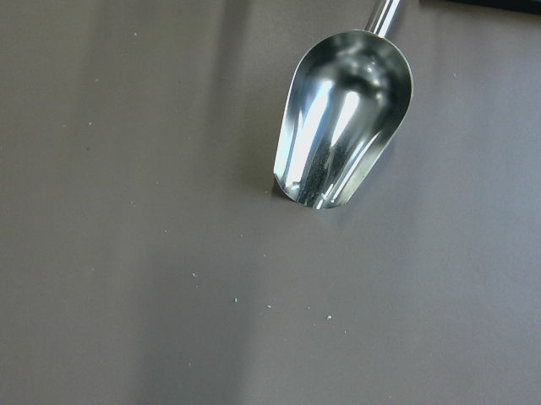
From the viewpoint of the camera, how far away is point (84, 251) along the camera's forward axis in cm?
34.6

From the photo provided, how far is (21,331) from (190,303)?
0.15 meters

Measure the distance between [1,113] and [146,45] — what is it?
15.0 cm

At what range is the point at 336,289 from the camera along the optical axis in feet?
1.10

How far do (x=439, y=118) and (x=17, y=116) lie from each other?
38.8 centimetres

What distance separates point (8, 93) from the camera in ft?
1.20

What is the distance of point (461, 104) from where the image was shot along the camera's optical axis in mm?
351

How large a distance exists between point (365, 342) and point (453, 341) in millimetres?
73

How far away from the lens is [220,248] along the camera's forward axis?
342 mm

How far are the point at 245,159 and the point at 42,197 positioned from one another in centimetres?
18.7

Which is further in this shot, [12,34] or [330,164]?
[12,34]

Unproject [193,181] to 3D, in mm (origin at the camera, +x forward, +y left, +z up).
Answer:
(350, 70, 17)

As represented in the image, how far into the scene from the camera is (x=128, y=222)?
348 mm

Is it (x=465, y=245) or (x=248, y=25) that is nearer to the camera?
(x=465, y=245)

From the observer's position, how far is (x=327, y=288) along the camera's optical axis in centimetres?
33.5

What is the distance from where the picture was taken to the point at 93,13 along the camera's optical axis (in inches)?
14.73

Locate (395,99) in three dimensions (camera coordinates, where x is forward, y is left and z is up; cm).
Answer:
(32.3, -10.2, 8.5)

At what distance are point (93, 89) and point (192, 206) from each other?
0.478 ft

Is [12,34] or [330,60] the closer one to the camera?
[330,60]

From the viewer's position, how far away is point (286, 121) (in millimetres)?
327

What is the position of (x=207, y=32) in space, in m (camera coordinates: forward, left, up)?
(0.368, 0.060, 0.159)
